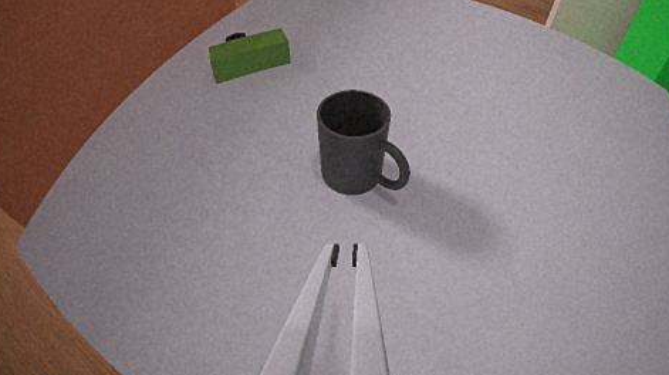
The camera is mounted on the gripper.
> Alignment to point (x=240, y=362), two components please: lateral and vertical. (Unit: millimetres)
100 to the left; 138 down
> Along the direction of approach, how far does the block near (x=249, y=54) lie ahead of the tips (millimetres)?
317
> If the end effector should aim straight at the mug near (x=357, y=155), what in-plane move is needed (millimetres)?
2 to the right; 30 up
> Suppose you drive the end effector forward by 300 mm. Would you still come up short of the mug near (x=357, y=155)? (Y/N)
N
